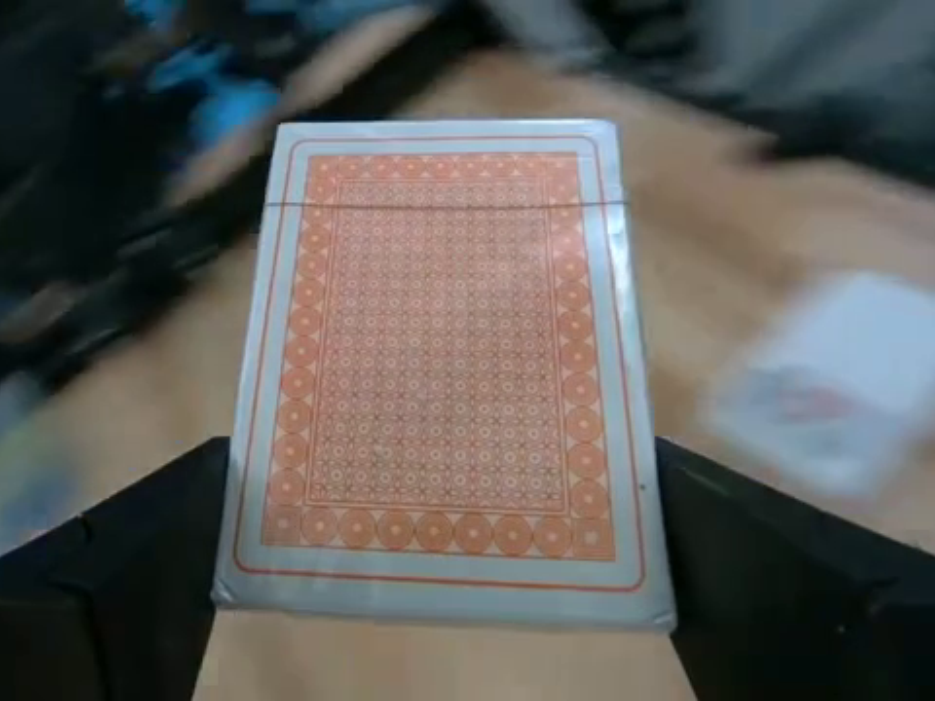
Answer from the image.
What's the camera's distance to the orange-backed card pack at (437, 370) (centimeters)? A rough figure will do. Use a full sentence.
The range from the camera to the orange-backed card pack at (437, 370) is 10 cm.
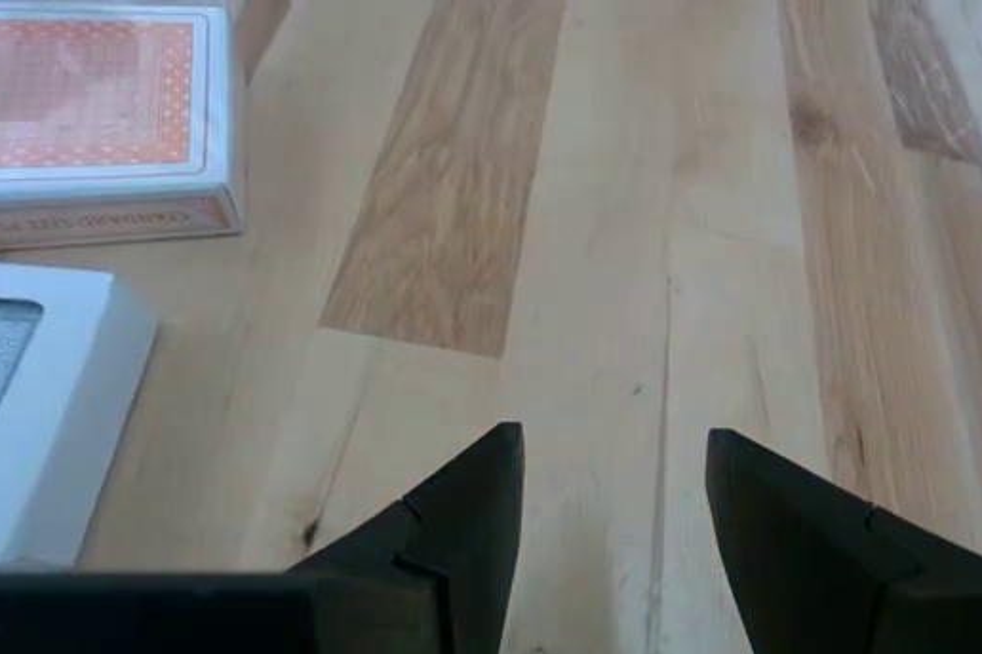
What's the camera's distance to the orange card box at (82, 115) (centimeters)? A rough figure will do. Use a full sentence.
The range from the camera to the orange card box at (82, 115) is 15 cm.
